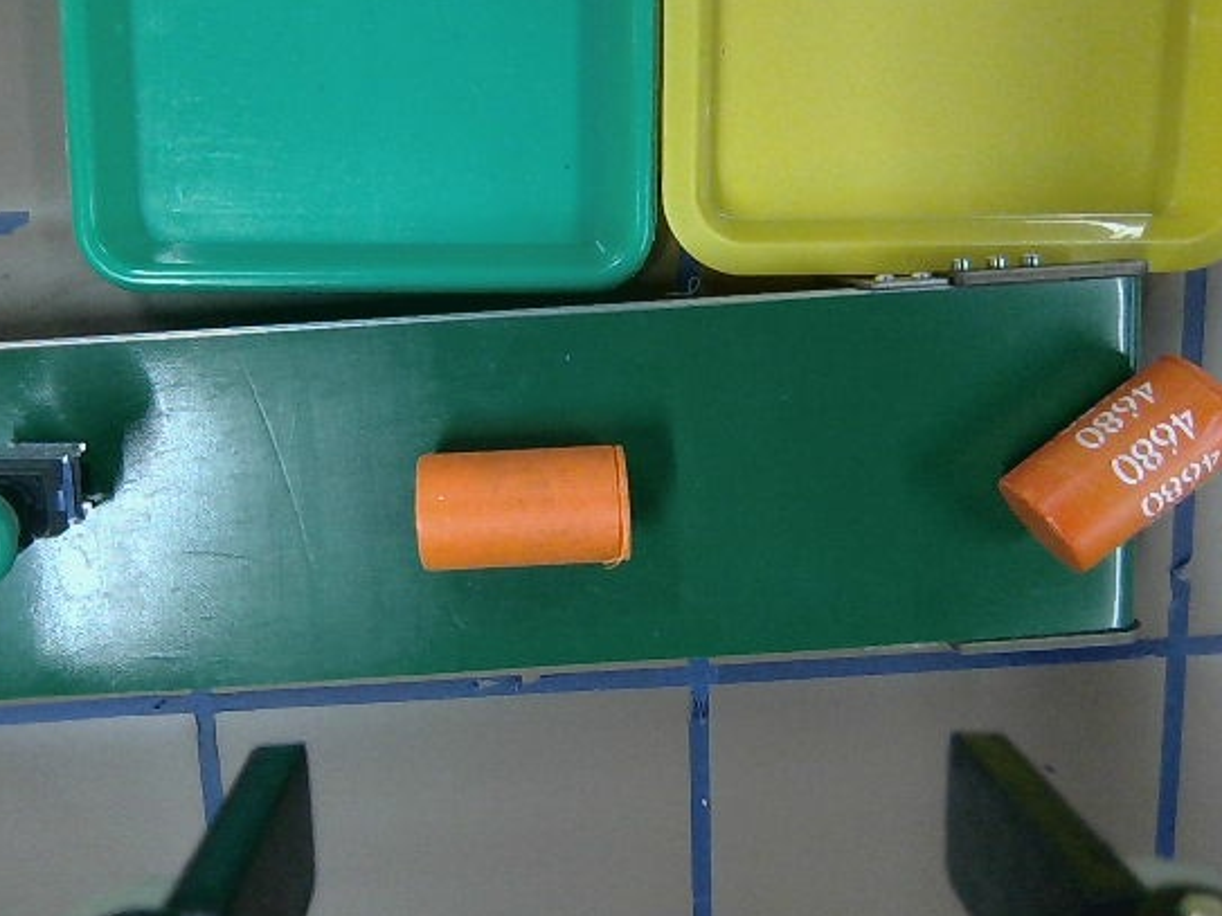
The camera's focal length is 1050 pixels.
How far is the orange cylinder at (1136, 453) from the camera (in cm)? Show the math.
Real span ~ 8.8 cm
Edges: (1036, 533), (1220, 388)
Apparent span = sqrt((1220 - 1036)**2 + (533 - 388)**2) = 234 px
Distance = focal length * real span / apparent span = 1050 * 8.8 / 234 = 39.5 cm
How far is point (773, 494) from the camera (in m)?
0.43
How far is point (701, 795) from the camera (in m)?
0.52
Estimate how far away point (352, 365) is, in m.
0.42
